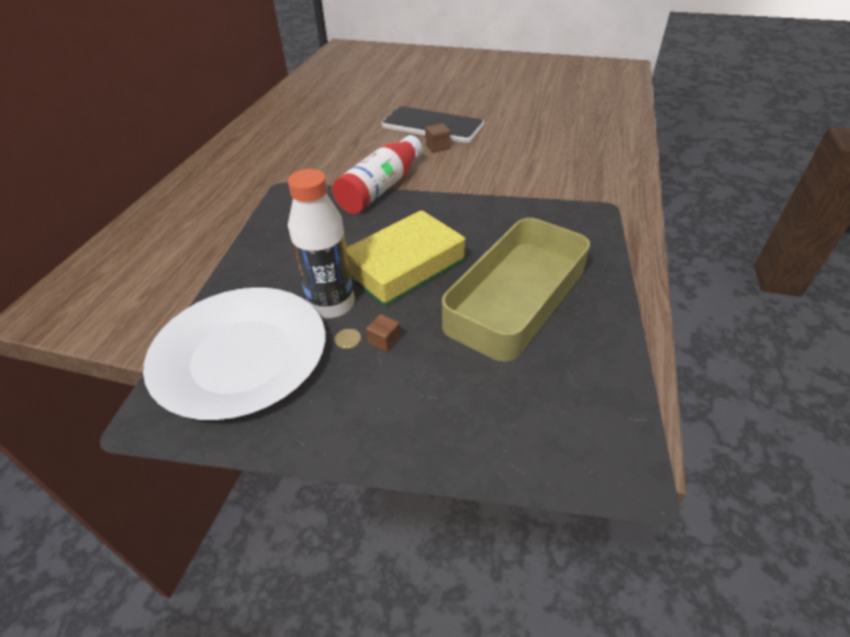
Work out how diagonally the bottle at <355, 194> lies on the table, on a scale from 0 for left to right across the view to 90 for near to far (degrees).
58
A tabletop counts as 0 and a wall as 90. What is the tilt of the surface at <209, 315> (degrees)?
19
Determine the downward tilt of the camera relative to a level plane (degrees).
45
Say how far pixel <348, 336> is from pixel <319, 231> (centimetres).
10.4
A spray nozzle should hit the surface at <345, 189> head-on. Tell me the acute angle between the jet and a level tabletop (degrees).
1
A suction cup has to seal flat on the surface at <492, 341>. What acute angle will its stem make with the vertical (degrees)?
90
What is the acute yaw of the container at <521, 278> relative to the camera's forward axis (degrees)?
37
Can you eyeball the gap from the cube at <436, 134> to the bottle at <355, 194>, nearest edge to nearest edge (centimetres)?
3.5
